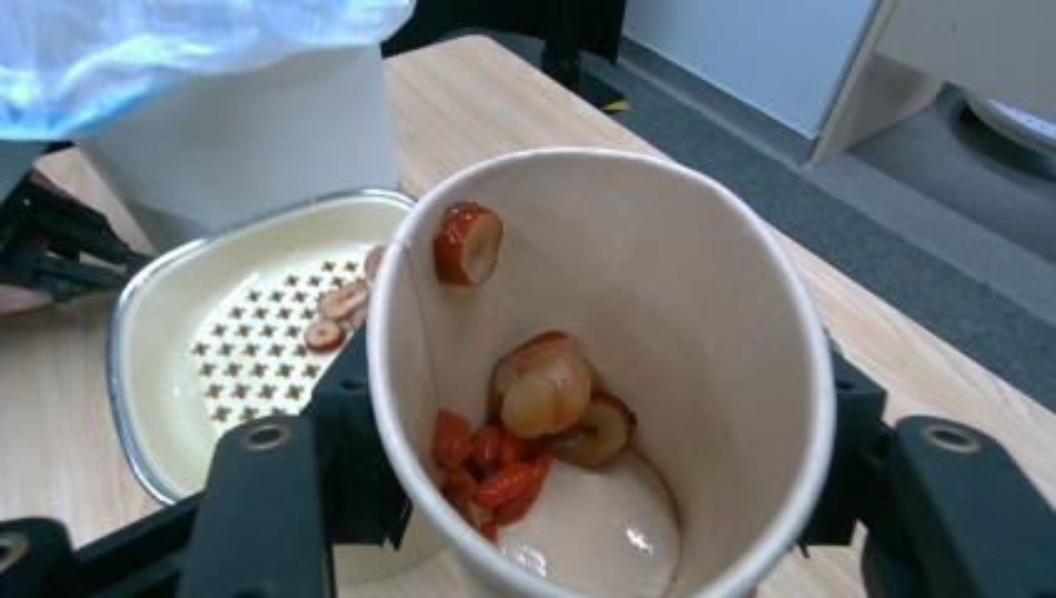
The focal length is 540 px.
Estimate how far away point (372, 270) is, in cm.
26.0
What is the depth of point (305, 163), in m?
0.341
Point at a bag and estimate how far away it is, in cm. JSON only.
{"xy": [93, 53], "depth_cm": 22.5}
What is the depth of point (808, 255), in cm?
42.2
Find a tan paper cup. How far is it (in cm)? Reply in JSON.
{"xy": [646, 267], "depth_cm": 11.7}
